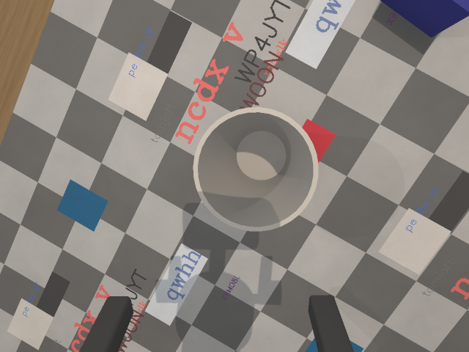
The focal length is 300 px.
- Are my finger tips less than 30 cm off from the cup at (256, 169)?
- Yes.
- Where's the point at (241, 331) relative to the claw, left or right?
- Right.
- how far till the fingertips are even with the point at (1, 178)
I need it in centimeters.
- 20.1 cm.
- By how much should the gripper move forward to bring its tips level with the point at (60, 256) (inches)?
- 6.8 in.
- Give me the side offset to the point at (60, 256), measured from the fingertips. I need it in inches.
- Left 7.6 in.
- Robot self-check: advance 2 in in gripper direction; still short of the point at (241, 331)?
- Yes.
